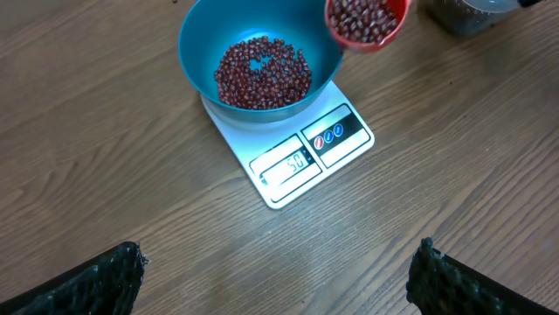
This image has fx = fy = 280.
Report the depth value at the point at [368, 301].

From the lens, the point at [368, 301] is about 11.8 inches away.

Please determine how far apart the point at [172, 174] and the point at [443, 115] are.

The Euclidean distance from the point at [172, 174] to the point at [443, 115] measures 13.8 inches.

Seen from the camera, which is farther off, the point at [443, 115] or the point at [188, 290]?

Looking at the point at [443, 115] and the point at [188, 290], the one further back is the point at [443, 115].

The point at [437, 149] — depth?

Looking through the camera, the point at [437, 149] is about 13.8 inches away.

